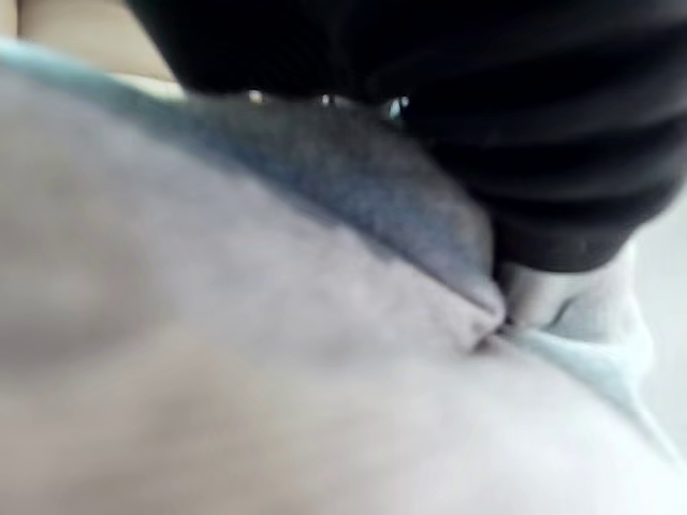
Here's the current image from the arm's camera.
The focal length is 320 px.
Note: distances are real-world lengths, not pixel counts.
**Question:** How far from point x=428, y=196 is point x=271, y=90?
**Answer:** 0.037 metres.

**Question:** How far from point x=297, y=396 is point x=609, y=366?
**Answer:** 0.075 metres.

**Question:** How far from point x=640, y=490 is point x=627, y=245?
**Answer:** 0.051 metres.

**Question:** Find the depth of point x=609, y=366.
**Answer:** 0.077 metres.

